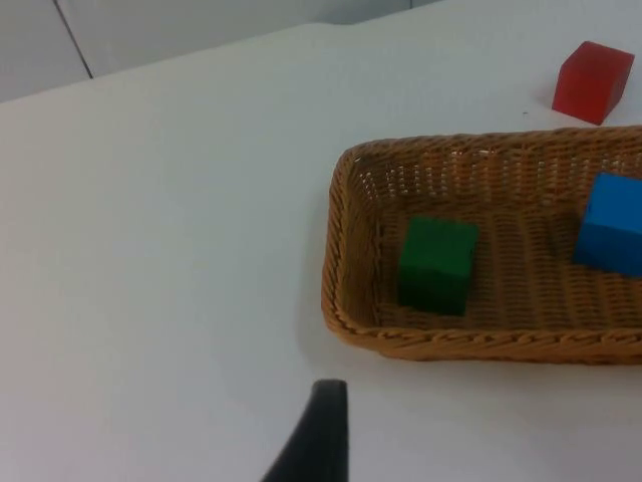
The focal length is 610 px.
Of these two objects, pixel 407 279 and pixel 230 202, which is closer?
pixel 407 279

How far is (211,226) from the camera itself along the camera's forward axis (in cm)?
54.8

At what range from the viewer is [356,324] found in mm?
392

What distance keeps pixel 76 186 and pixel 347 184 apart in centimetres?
28.6

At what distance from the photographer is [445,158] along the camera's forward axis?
497 mm

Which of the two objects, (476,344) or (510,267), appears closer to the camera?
(476,344)

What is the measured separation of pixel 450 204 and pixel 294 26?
1.171ft

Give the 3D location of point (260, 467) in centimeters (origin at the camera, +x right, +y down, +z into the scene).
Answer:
(-4.2, 14.1, 40.4)

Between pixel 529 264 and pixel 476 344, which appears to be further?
pixel 529 264

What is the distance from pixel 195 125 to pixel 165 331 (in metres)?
0.255

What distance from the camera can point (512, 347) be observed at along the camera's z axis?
376 mm

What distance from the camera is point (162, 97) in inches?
26.82

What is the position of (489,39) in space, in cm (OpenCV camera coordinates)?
(18.2, -23.5, 68.7)

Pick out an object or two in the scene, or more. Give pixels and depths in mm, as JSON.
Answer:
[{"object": "green cube", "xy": [438, 262], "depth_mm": 420}]

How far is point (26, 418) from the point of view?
44.5cm

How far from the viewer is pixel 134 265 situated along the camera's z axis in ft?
1.731

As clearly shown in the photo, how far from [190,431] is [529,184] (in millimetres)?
322

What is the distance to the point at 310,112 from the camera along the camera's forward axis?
0.638 meters
